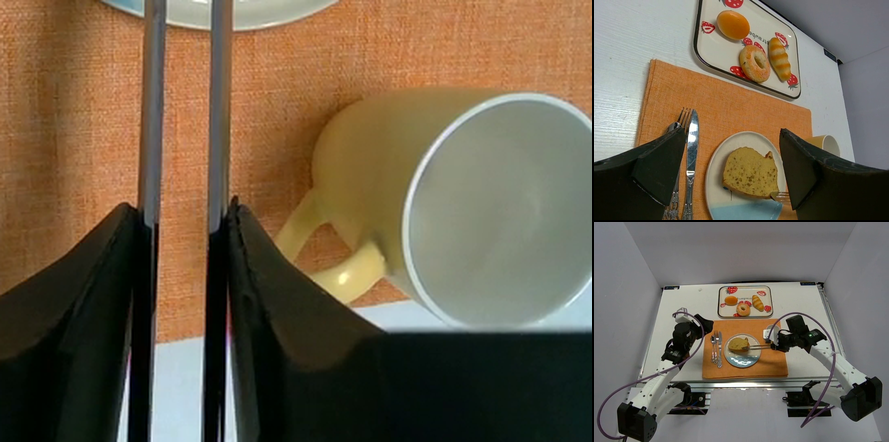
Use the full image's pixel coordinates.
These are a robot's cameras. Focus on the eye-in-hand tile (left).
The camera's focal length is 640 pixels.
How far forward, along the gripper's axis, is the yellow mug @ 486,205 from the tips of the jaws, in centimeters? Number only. 6.4
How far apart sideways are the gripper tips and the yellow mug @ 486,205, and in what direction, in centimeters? right 11.8
